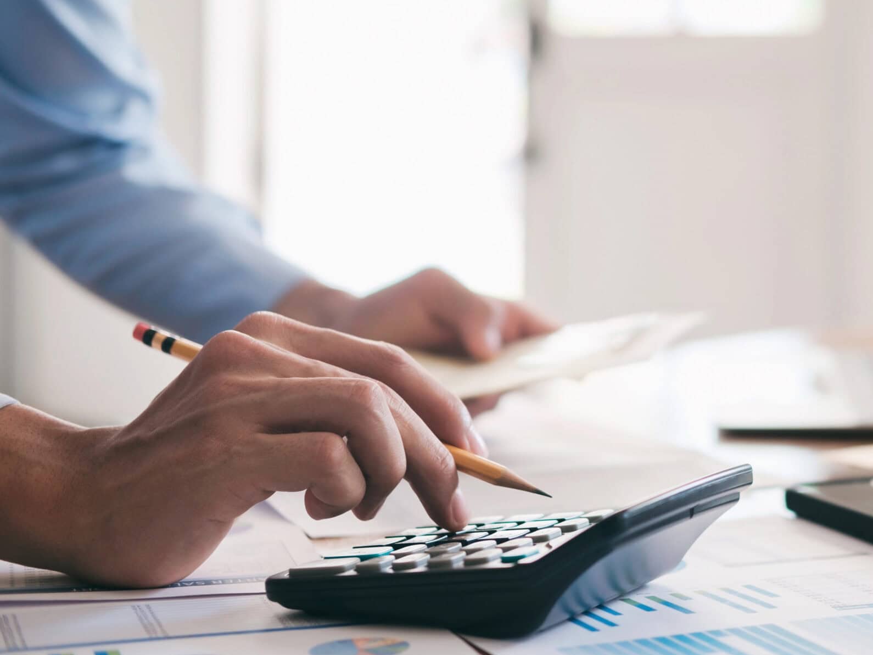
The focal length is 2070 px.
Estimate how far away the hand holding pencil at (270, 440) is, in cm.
78.6
